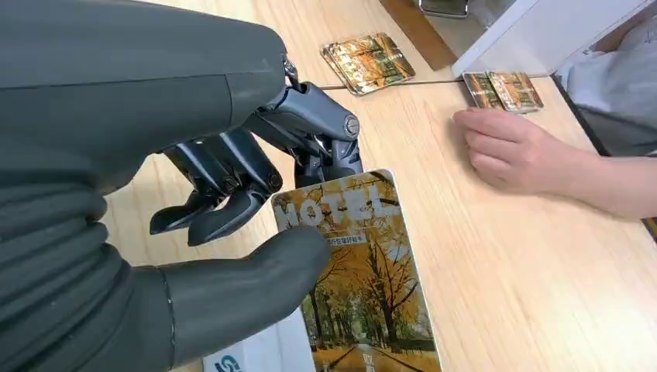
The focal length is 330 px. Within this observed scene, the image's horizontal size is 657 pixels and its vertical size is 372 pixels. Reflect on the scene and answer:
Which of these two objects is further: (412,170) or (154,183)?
(412,170)

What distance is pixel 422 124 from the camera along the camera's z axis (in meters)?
0.336

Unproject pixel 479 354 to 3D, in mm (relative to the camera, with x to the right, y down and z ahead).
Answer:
(113, 129, 254)

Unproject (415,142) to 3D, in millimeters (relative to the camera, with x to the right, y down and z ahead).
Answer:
(79, -44, 322)

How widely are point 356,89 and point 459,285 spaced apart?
0.648ft

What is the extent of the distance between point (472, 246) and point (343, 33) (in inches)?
9.70

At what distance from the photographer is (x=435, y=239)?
28.3cm

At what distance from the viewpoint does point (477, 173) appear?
1.092 ft

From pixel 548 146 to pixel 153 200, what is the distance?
339 mm

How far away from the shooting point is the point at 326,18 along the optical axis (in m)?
0.344

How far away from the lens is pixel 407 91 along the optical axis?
34.9 cm

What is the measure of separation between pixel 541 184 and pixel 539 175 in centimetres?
1.4

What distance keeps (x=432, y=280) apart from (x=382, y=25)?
284mm

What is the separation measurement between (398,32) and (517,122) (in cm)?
17.3

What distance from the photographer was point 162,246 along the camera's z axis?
207 mm

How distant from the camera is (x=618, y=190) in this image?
34.7 cm

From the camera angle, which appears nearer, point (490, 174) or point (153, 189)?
point (153, 189)

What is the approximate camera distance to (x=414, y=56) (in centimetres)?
37.8

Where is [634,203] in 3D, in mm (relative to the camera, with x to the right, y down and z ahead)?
(328, 17, 358)

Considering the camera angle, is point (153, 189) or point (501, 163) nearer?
point (153, 189)

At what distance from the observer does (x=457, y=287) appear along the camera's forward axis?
10.71 inches
